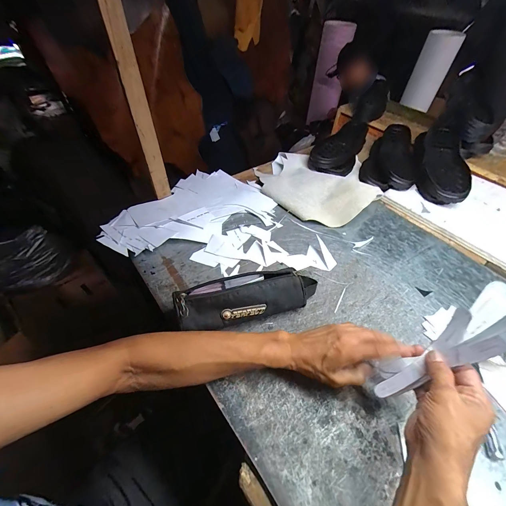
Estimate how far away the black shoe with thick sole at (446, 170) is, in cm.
74.1
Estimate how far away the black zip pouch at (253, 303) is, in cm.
43.1
